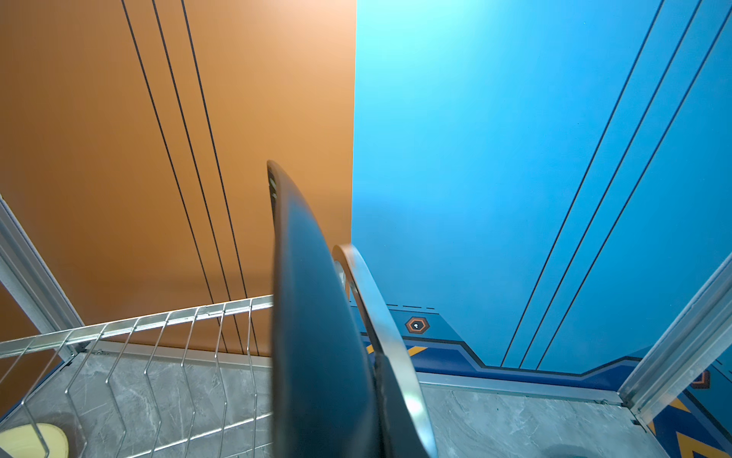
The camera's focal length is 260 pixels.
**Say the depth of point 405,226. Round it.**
41 centimeters

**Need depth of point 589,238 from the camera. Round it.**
39 centimeters

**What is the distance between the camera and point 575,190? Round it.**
36 centimeters

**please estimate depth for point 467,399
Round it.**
50 centimeters

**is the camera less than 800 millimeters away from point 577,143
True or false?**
true

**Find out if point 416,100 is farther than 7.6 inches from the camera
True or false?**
true

